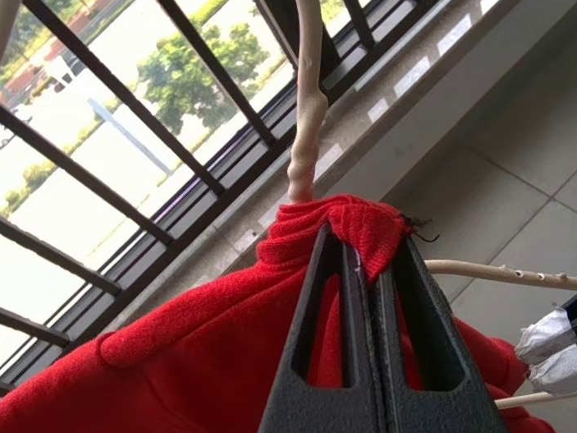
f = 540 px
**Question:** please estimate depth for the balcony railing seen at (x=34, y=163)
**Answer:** approximately 78.2 cm

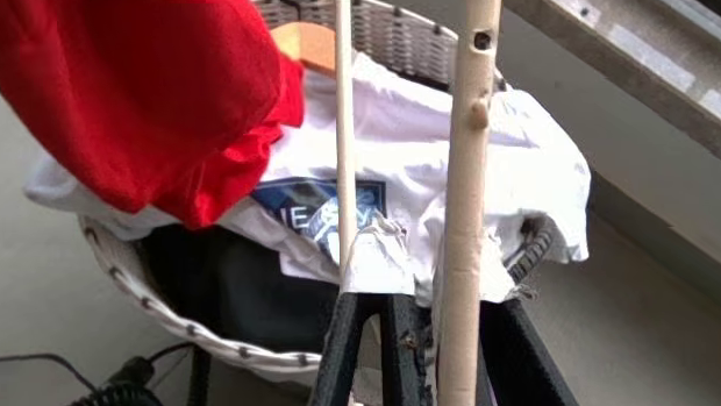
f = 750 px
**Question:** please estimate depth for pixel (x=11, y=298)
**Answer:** approximately 91.1 cm

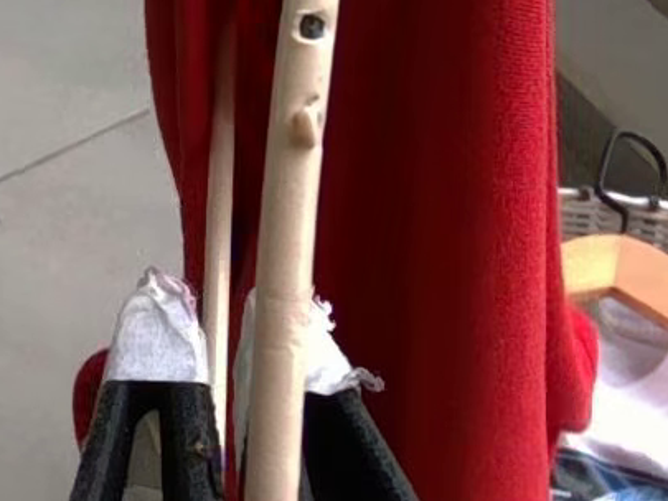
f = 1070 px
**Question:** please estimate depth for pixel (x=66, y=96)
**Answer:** approximately 126.4 cm

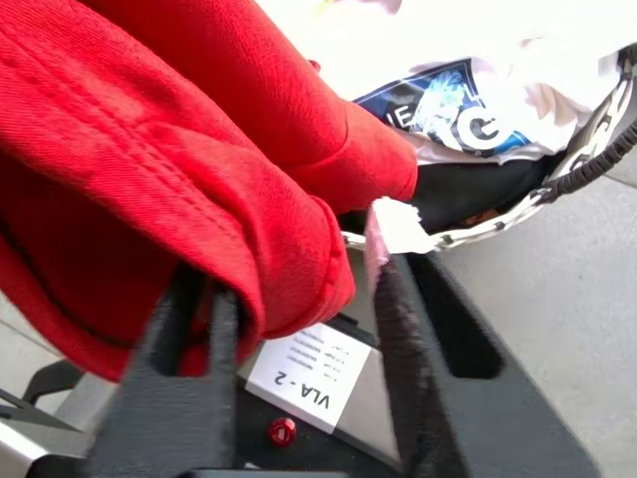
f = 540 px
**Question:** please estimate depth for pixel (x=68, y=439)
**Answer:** approximately 37.1 cm

